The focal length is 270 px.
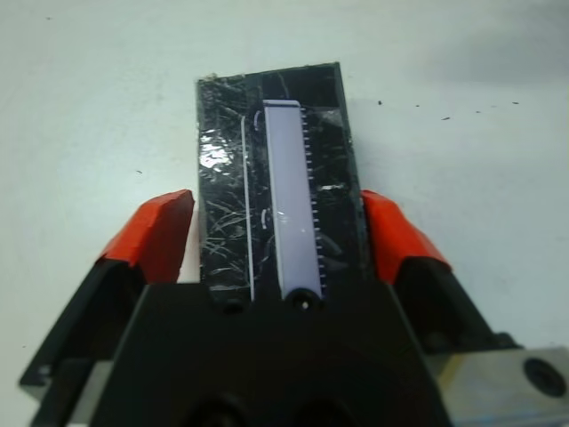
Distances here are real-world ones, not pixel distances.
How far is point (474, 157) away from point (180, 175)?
0.160m

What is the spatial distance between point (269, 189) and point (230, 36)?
14.4 centimetres

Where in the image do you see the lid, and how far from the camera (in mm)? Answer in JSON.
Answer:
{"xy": [276, 195], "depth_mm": 100}

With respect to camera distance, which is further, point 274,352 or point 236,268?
point 236,268

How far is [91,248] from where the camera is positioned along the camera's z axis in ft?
0.465

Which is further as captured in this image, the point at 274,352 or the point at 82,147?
the point at 82,147

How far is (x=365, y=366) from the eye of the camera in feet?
0.153

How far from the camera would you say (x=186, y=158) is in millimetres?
155

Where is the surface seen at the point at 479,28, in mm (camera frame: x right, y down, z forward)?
(139, -127, 169)

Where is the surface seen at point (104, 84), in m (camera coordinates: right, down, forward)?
(-0.108, -0.092, 0.177)

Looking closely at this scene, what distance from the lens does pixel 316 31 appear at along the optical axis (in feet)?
0.586

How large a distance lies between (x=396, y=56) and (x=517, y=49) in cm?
7.8

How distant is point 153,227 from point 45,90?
173 mm

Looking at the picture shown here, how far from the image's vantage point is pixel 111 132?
6.47 inches

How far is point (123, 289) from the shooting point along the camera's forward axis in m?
0.074

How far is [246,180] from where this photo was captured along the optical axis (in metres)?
0.103

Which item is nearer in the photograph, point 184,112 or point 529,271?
point 529,271

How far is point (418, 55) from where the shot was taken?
0.543 feet
